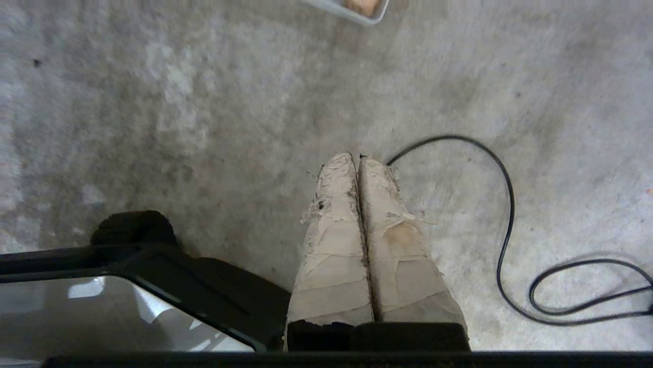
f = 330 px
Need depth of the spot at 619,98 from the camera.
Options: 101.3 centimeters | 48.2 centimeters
48.2 centimeters
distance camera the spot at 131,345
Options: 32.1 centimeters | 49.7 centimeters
32.1 centimeters
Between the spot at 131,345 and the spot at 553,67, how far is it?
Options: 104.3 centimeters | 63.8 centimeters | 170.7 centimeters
63.8 centimeters
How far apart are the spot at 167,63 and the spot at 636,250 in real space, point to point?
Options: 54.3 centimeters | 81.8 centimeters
81.8 centimeters
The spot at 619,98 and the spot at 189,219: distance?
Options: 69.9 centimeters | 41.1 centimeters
69.9 centimeters
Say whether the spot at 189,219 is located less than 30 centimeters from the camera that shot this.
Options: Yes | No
No
